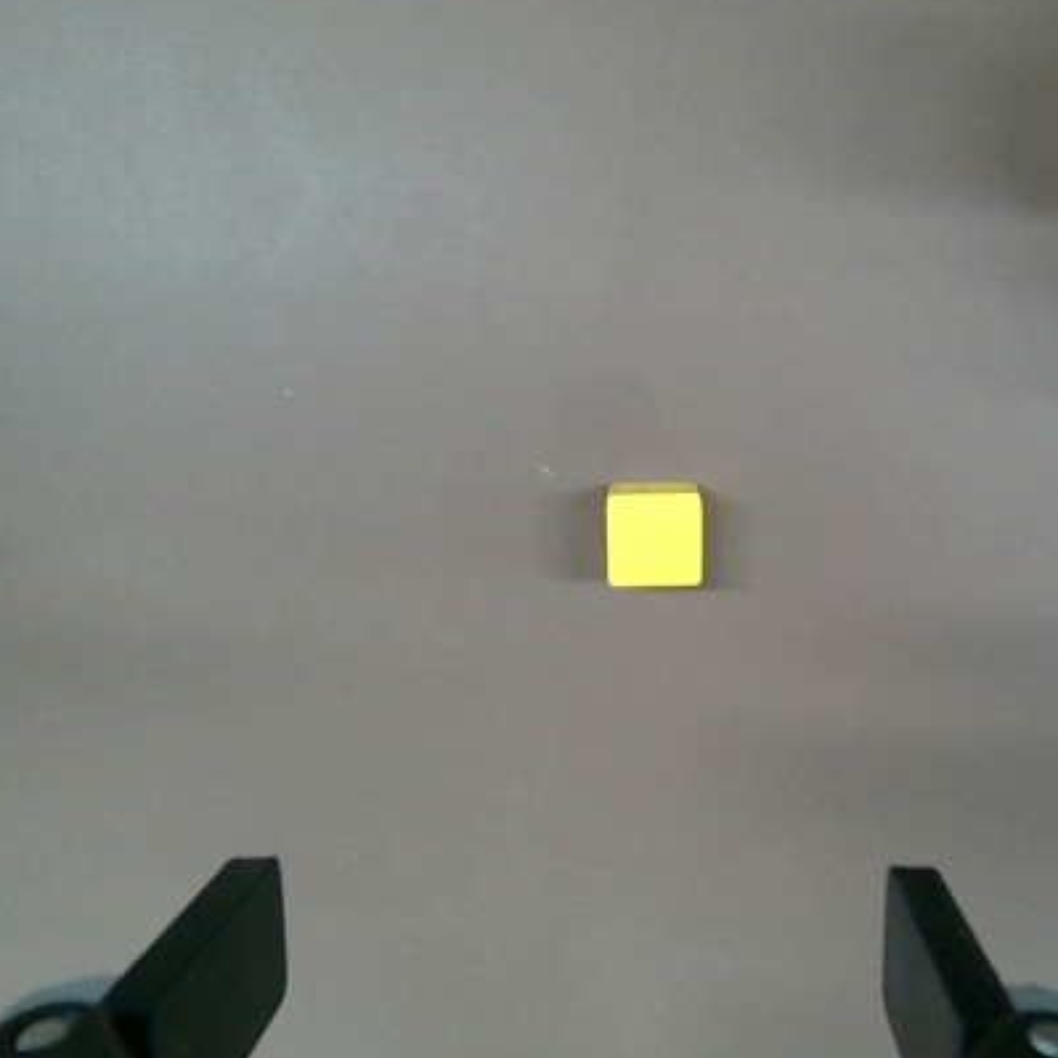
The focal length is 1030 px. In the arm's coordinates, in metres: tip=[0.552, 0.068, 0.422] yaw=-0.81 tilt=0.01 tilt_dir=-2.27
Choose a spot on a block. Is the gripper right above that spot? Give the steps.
Block: pixel (656, 539)
Going straight down, the gripper lands at: (632, 540)
Offset right in the image: about 0.013 m
Offset up in the image: about 0.000 m
Image right, in the arm's axes = (cos(yaw), sin(yaw)) = (cos(-0.81), sin(-0.81)) = (0.689, -0.724)
Image up, in the arm's axes = (-sin(yaw), cos(yaw)) = (0.724, 0.689)
Move = offset right * image right + offset up * image up = 0.013 * (0.689, -0.724) + 0.000 * (0.724, 0.689) = (0.009, -0.009) m
Target = tip + move = (0.552, 0.068) + (0.009, -0.009) = (0.561, 0.059) m
Distance to move = sqrt(0.009^2 + (-0.009)^2) = 0.013 m
Lined up (within 0.02 m)? 0.013 < 0.02, so yes
